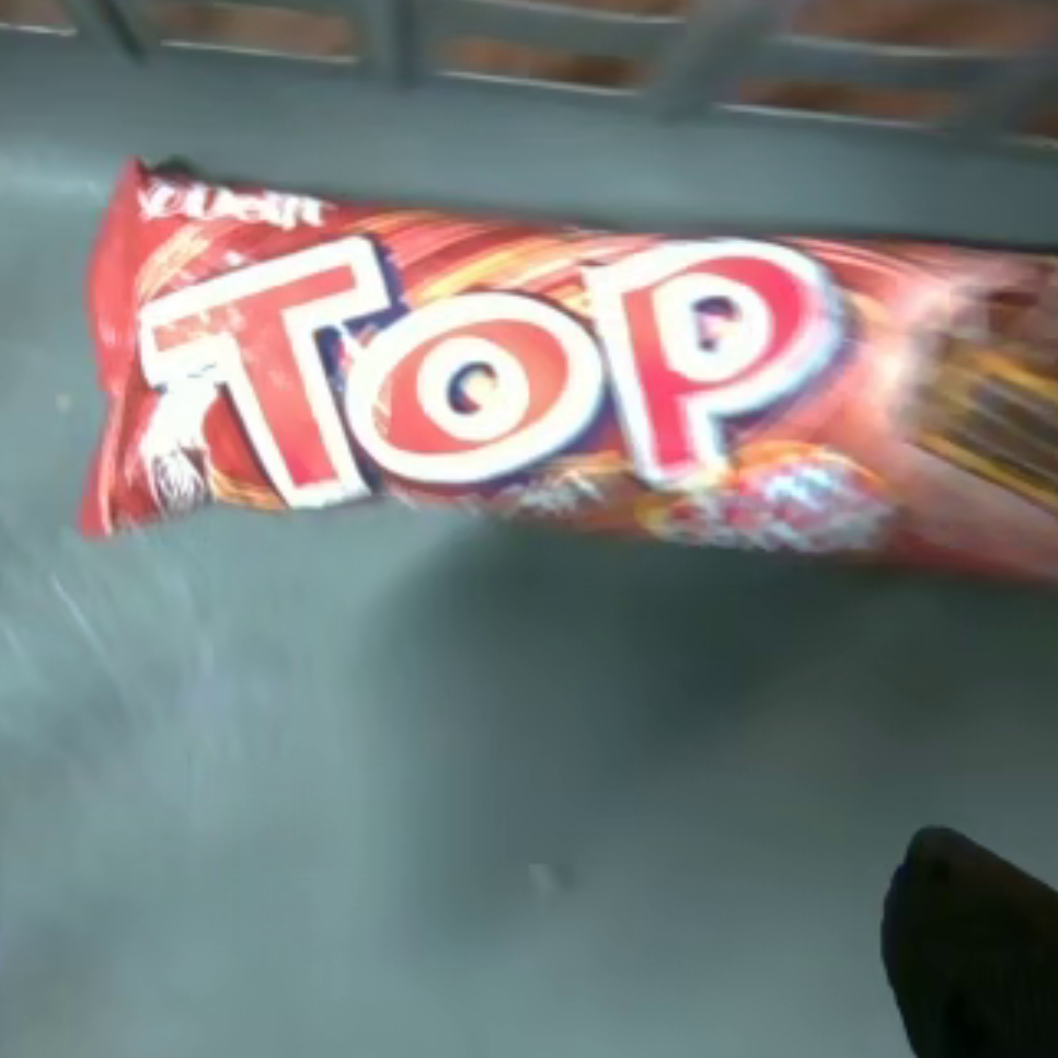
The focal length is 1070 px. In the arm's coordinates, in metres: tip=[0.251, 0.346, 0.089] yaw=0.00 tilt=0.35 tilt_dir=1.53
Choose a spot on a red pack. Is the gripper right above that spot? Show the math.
Red pack: at (1003, 412)
Where the gripper would land: (417, 681)
Offset right in the image ≈ 0.079 m
Offset up in the image ≈ 0.042 m
Image right, in the arm's axes = (cos(yaw), sin(yaw)) = (cos(0.00), sin(0.00)) = (1.000, 0.000)
Image up, in the arm's axes = (-sin(yaw), cos(yaw)) = (0.000, 1.000)
Move = offset right · image right + offset up · image up = 0.079 · (1.000, 0.000) + 0.042 · (0.000, 1.000) = (0.079, 0.042) m
Target = tip + move = (0.251, 0.346) + (0.079, 0.042) = (0.330, 0.388) m
Distance to move = √(0.079² + 0.042²) = 0.089 m
Lined up (within 0.02 m)? 0.089 ≥ 0.02, so no
